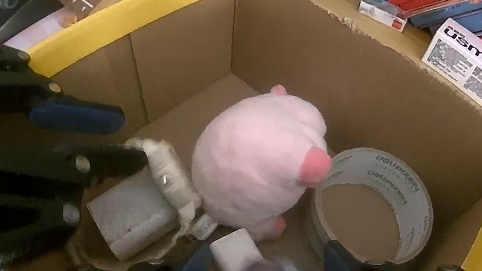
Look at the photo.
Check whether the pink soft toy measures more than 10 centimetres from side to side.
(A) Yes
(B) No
B
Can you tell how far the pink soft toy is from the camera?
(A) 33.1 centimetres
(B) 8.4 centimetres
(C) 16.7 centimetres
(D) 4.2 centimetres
C
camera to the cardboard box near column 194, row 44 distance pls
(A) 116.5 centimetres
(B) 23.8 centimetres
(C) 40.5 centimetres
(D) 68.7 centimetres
B
